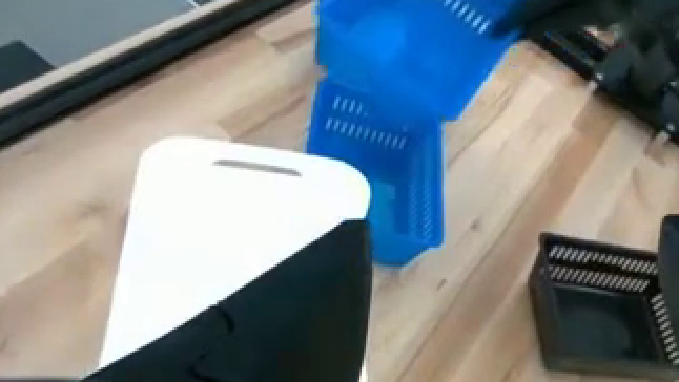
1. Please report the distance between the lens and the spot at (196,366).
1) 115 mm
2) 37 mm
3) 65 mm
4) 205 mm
3) 65 mm
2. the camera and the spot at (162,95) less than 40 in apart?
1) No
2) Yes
2) Yes
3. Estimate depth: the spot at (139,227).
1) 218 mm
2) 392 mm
2) 392 mm
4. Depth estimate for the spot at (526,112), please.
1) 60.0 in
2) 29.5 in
2) 29.5 in
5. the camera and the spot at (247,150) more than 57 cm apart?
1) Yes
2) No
2) No
